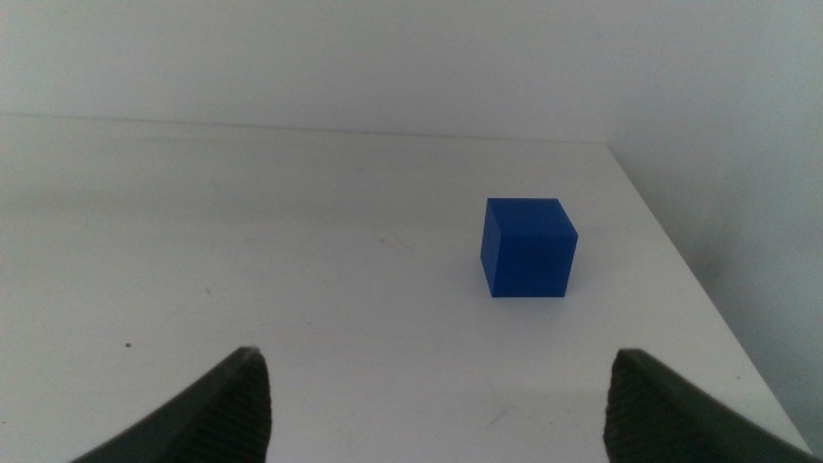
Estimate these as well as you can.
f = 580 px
(1) distance from camera to the blue cube?
1: 0.199 m
2: 0.378 m
Solution: 2: 0.378 m
(2) What's the minimum gripper opening that fits around the blue cube?
1: 0.045 m
2: 0.068 m
Solution: 2: 0.068 m
